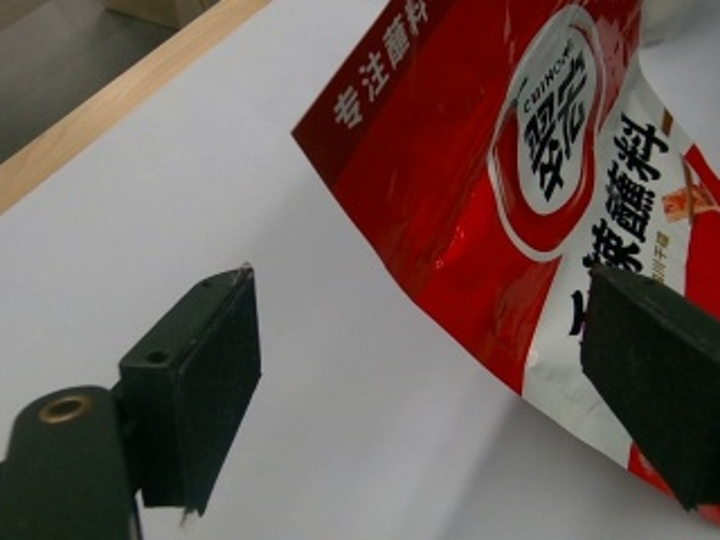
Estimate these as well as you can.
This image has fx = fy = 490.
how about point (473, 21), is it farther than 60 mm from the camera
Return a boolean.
true
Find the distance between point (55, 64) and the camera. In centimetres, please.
165.0 cm
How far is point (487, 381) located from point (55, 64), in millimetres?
1942 mm
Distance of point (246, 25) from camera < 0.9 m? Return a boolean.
true
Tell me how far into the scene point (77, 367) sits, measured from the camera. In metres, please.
0.264 m
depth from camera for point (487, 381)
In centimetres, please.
22.7 cm
